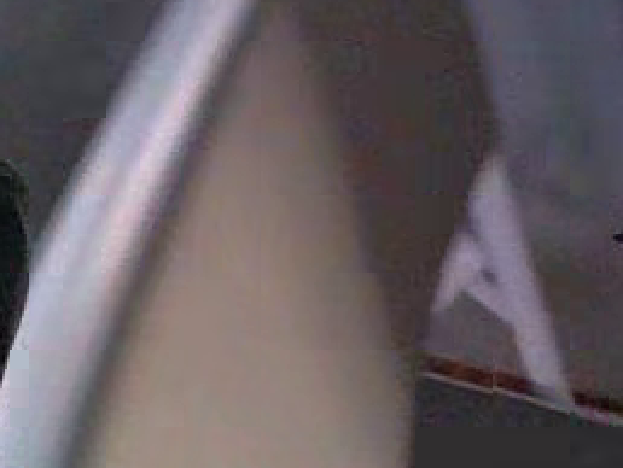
Q: Depth reading at point (537, 326), in centimetres? Digits only.
A: 58.4
Q: Depth reading at point (155, 172), in centimetres? Digits only.
A: 18.7
Q: Depth reading at point (3, 305), in centimetres? Digits only.
A: 9.2
Q: Depth reading at point (165, 218), in centimetres? Digits only.
A: 18.4
Q: Depth reading at point (10, 312), in centimetres? Digits only.
A: 9.4
Q: What is the direct line distance between point (165, 218) and point (10, 312), in centimetres? Digits only.
A: 9.0
Q: Measure point (537, 326) to point (3, 305), straight line. Answer in centimetres. Digits only.
A: 51.9
